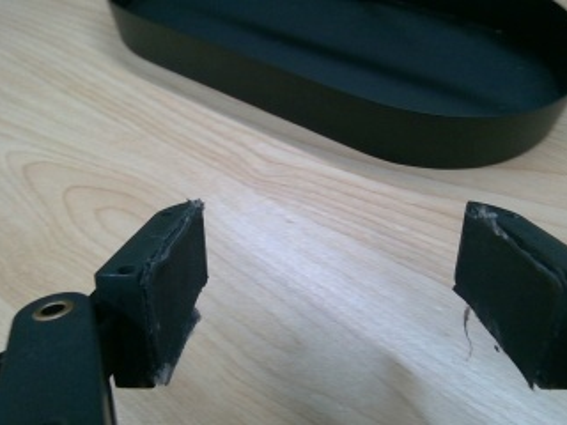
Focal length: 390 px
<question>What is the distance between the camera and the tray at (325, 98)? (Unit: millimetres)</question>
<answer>It's roughly 172 millimetres from the lens.</answer>
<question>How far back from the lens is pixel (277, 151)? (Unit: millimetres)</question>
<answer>Somewhere near 184 millimetres.</answer>
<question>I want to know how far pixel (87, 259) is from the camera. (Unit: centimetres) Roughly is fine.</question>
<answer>Depth: 15 centimetres.</answer>
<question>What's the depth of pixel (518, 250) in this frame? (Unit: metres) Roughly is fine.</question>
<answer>0.08 metres or so.</answer>
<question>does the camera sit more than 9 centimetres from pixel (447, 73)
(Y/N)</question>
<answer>Y</answer>
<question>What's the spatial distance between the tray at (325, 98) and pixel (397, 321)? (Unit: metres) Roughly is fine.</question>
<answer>roughly 0.10 metres</answer>
